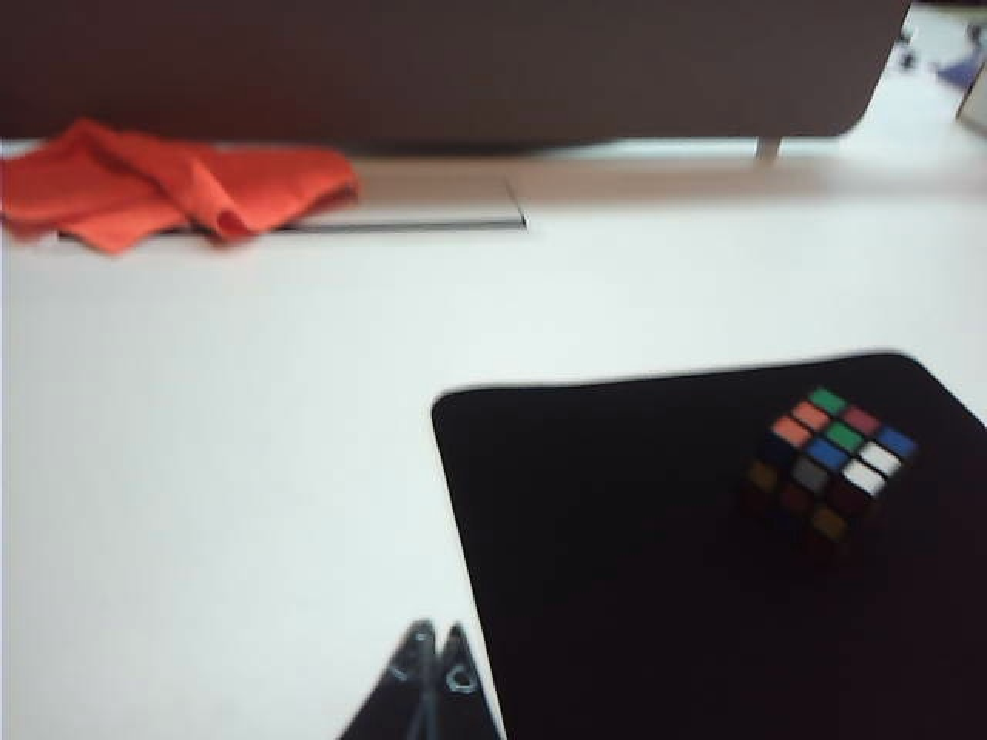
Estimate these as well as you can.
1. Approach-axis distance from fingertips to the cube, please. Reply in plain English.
About 22.0 centimetres.
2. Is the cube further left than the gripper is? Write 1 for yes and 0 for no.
0
